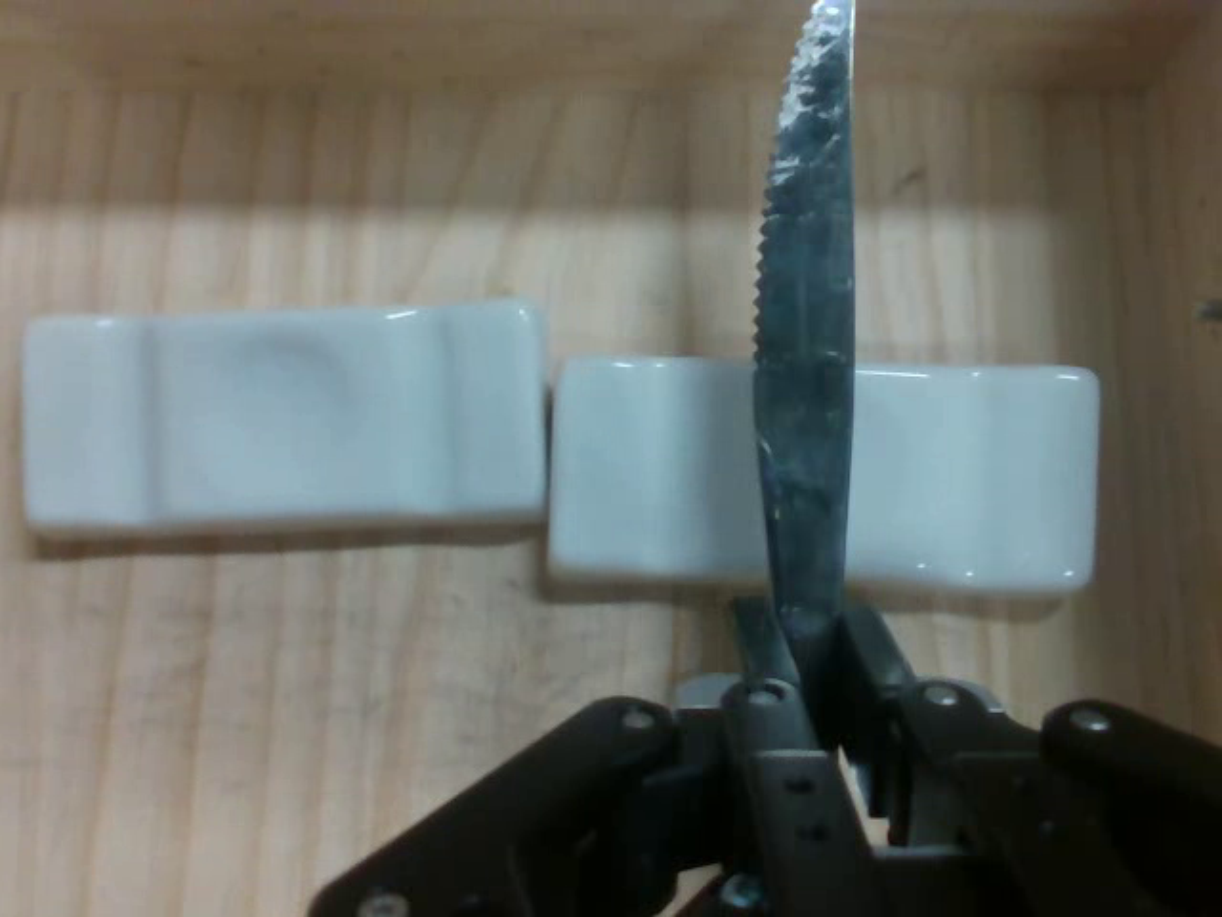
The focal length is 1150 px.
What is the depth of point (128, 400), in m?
0.234
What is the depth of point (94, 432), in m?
0.234
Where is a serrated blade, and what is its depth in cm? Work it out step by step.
Location: (804, 319)
Opposite edges: (757, 348), (853, 351)
Apparent size = √((853 - 757)² + (351 - 348)²) = 96 px
Physical size ≈ 1.4 cm
Distance = focal length · physical size / apparent size = 1150 · 1.4 / 96 = 16.8 cm
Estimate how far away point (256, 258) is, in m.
0.260
